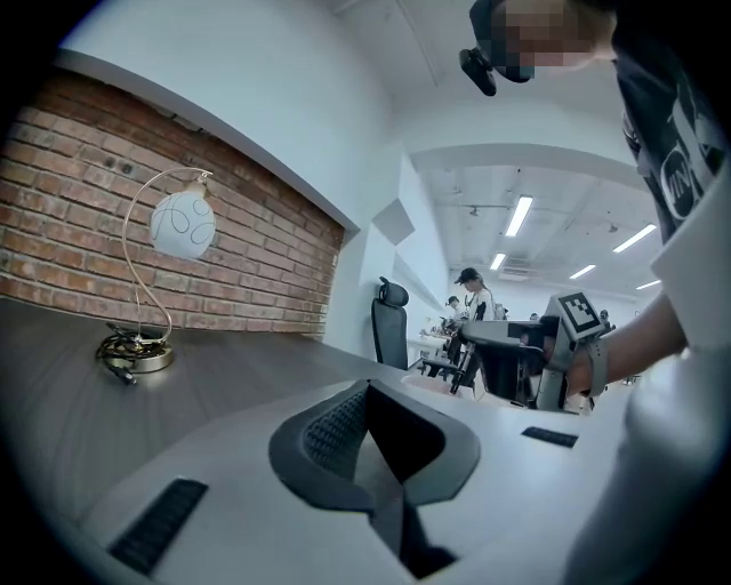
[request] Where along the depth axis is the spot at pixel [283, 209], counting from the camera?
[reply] about 727 millimetres
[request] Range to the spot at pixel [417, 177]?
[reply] about 1305 millimetres
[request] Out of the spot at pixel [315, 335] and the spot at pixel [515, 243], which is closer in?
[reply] the spot at pixel [315, 335]
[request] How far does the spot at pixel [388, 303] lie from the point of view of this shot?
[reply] about 1058 millimetres
